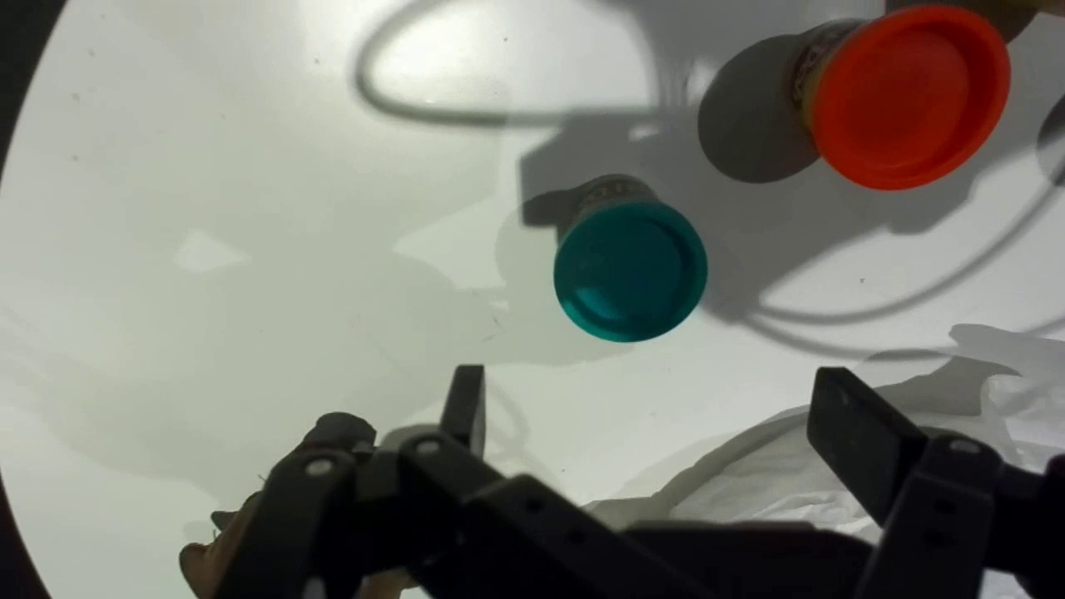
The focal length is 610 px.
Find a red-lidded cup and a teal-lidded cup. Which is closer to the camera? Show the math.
Red-lidded cup: at (900, 81), depth ≈ 17.6 cm
Teal-lidded cup: at (630, 256), depth ≈ 20.5 cm
Comparison: 17.6 < 20.5
Closer to the camera: red-lidded cup
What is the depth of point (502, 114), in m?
0.232
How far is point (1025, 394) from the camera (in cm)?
28.7
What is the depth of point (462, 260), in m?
0.262
